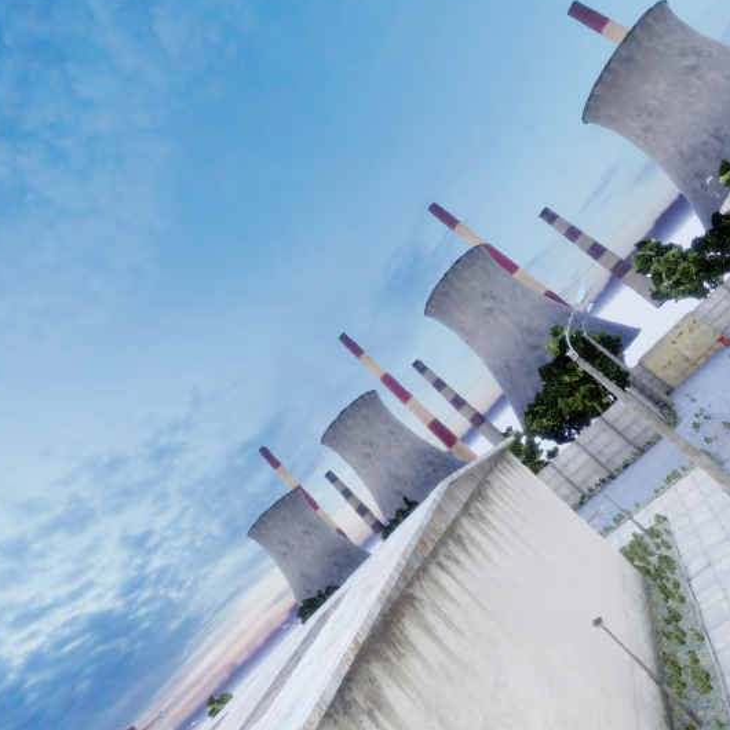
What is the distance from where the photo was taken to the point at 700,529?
18.0 meters

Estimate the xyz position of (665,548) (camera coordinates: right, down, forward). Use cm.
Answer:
(1329, 814, 1866)

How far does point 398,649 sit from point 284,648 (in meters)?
10.3

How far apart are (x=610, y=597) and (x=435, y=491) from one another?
8.29 metres

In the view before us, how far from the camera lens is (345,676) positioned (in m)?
7.51

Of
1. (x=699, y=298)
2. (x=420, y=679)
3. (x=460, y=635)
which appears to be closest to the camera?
(x=420, y=679)

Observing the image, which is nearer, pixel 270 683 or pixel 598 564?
pixel 270 683

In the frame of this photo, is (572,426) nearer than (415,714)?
No

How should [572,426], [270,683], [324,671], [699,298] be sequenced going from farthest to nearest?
[699,298] > [572,426] > [270,683] > [324,671]

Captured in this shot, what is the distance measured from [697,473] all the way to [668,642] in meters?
11.3

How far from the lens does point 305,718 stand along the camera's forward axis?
20.3ft

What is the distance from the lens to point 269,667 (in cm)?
1597

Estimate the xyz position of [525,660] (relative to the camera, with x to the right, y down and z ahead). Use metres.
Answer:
(3.92, 7.19, 10.32)

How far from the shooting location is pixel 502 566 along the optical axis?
506 inches

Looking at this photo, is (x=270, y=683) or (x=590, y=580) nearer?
(x=270, y=683)

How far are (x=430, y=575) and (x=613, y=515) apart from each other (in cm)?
2180

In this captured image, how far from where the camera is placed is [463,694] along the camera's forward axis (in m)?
8.56

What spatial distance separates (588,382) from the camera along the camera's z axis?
3604cm

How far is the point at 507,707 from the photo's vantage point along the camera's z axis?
893 cm

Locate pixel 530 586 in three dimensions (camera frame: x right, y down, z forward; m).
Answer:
(5.05, 6.72, 12.93)

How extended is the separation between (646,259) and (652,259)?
122 cm

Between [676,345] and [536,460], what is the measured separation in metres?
16.1

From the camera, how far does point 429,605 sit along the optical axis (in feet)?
32.7
